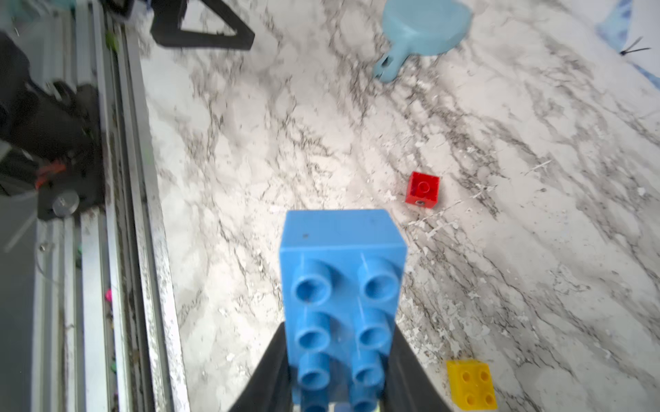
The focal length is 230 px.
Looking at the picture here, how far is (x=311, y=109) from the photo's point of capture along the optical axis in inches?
13.23

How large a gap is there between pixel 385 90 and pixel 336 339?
1.142 ft

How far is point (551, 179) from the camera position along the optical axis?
29.0 centimetres

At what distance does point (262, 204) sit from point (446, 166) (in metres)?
0.241

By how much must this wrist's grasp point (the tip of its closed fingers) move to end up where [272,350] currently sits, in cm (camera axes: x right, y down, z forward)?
(-1.8, -1.1, -2.7)

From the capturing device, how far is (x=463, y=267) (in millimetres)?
259

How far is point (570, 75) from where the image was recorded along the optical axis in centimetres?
34.4

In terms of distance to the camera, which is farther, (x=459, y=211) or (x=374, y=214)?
(x=459, y=211)

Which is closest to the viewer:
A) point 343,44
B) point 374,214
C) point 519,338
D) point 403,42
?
point 374,214

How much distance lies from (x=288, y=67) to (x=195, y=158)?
0.628 feet

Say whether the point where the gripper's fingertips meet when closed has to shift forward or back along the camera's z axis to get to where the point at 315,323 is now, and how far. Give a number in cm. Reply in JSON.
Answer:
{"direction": "back", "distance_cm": 3.5}

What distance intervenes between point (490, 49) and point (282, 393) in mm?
488

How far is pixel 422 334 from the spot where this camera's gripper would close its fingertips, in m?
0.186

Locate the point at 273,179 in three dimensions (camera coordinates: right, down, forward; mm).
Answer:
(-75, -31, 301)

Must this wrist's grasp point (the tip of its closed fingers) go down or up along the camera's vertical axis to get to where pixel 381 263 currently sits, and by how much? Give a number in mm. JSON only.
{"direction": "up", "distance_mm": 37}

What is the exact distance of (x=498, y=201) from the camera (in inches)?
11.13

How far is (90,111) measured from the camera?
0.332 metres

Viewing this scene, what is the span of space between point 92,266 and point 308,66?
374mm

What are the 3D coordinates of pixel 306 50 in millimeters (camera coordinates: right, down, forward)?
(-41, -234, 375)

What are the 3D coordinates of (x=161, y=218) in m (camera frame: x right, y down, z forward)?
(-0.218, 0.016, 0.296)

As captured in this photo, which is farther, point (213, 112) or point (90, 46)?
point (90, 46)

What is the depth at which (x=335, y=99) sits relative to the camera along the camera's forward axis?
0.341m

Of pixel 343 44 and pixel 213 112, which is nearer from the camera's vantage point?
pixel 213 112

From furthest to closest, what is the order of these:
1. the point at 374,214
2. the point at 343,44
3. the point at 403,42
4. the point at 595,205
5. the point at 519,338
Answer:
the point at 343,44
the point at 403,42
the point at 595,205
the point at 519,338
the point at 374,214

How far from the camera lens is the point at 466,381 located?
8.16 inches

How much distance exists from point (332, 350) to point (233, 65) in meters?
0.421

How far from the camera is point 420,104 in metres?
0.333
